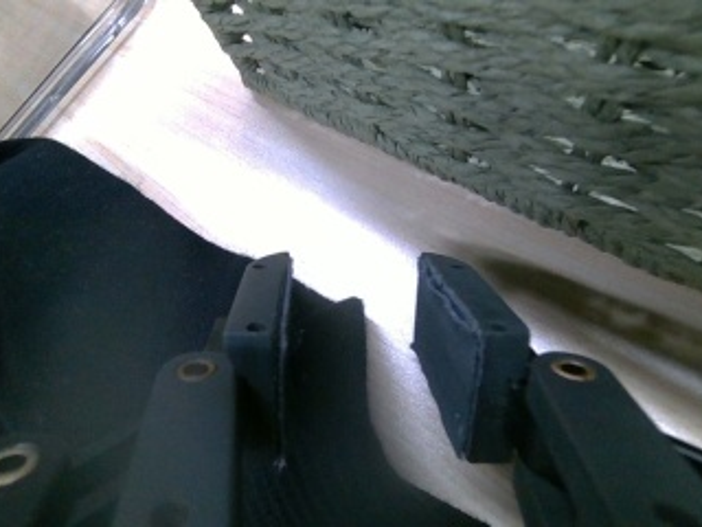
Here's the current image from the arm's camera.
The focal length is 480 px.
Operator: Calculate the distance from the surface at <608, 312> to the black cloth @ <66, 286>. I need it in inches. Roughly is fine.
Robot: 6 inches
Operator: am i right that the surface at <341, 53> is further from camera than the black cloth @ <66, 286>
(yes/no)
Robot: no
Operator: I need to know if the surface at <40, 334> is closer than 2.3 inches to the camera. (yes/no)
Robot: no
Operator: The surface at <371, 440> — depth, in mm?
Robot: 96 millimetres
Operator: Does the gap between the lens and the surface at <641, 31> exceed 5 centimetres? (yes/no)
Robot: yes
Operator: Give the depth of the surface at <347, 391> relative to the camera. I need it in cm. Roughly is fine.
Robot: 10 centimetres
